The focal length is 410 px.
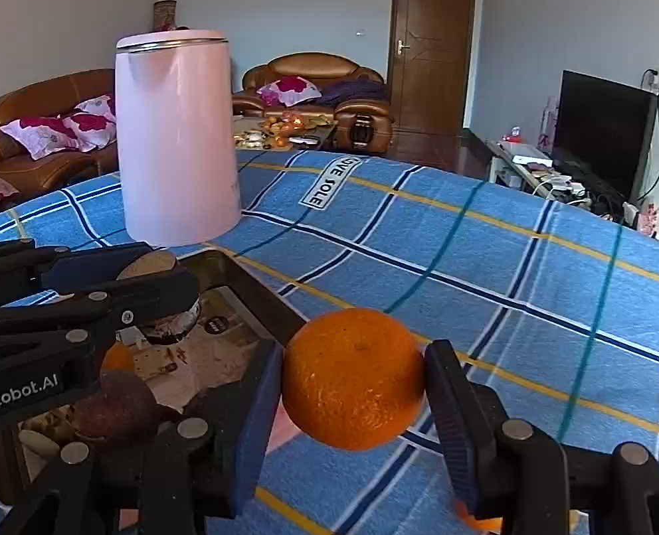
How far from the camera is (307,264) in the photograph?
37.5 cm

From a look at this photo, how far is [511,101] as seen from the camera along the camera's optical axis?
2881 millimetres

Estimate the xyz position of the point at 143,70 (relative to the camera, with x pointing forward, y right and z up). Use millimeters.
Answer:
(313, -172, 177)

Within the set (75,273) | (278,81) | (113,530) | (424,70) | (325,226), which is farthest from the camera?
(424,70)

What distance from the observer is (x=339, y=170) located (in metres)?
0.460

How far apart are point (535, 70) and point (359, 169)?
2.696 metres

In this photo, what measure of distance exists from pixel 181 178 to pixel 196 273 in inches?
4.78

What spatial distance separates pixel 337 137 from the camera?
3042 mm

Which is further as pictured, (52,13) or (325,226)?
(52,13)

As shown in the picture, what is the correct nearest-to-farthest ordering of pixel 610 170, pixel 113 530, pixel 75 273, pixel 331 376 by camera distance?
pixel 113 530 < pixel 331 376 < pixel 75 273 < pixel 610 170

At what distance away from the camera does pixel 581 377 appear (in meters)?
0.246

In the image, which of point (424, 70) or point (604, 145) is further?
point (424, 70)

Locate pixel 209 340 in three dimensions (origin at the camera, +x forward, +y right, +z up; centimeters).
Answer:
(28.2, -8.6, -5.3)

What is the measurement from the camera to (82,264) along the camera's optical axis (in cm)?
16.5

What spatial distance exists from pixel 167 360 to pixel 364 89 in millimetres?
3493

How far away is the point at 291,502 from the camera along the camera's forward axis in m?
0.180

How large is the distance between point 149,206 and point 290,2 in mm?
4113

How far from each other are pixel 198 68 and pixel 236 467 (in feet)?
1.186

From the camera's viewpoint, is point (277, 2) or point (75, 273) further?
point (277, 2)

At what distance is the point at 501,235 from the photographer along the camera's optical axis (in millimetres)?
357

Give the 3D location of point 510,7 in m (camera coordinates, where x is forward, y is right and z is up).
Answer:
(2.680, 1.508, 2.182)

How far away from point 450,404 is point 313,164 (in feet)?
1.403

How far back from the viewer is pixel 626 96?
1.163 m
